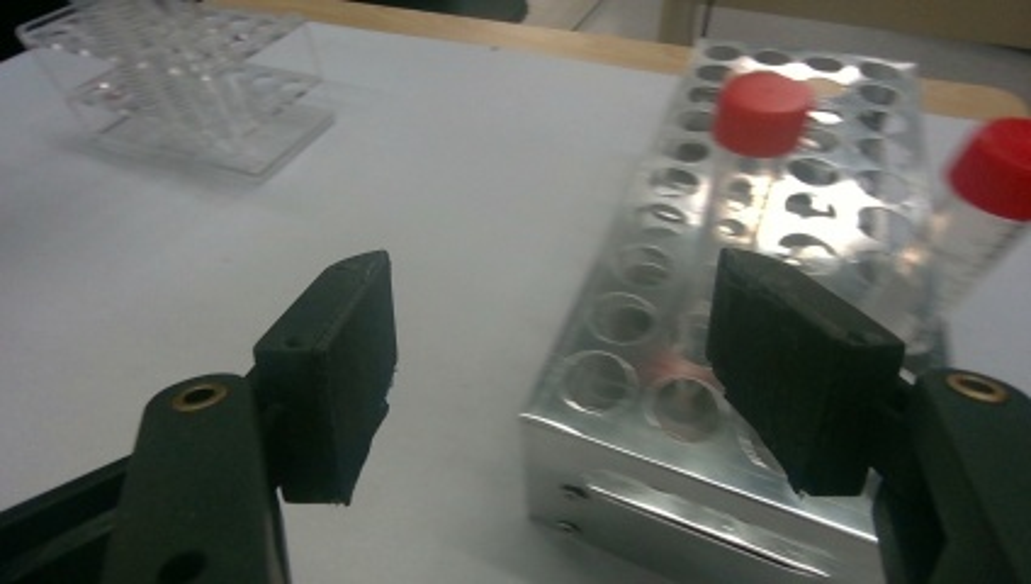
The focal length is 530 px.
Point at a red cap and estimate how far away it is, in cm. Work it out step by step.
Pixel: (990, 176)
Edge pixels: (989, 125), (989, 210)
Size in pixels = 210 - 125 = 85 px
Actual size ≈ 1.7 cm
Distance = focal length · actual size / size in pixels = 530 · 1.7 / 85 = 10.6 cm
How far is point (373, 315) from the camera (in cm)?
8.9
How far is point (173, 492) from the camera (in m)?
0.05
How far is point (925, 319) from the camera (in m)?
0.13
